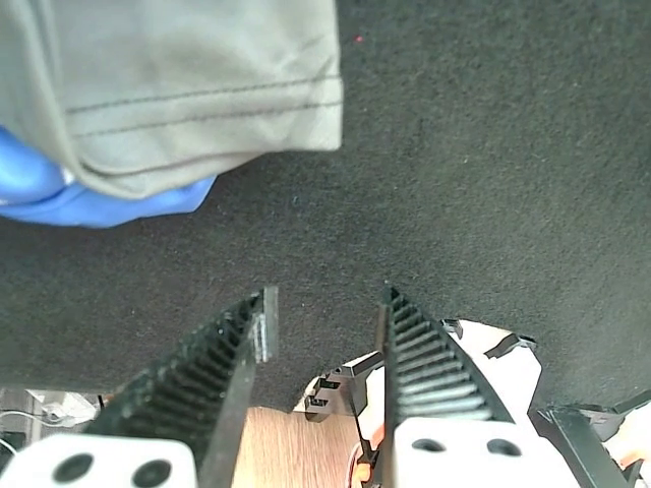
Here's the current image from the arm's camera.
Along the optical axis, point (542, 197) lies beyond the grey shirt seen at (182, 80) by 10.0 centimeters.
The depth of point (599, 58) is 16.9 centimeters.
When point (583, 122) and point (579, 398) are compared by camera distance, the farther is point (579, 398).
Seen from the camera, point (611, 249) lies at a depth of 23.4 centimeters.
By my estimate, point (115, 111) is 10.7 centimeters from the camera.
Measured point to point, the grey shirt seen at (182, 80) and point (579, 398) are 33.8 centimeters apart.
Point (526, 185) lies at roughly 20.0 centimeters from the camera.
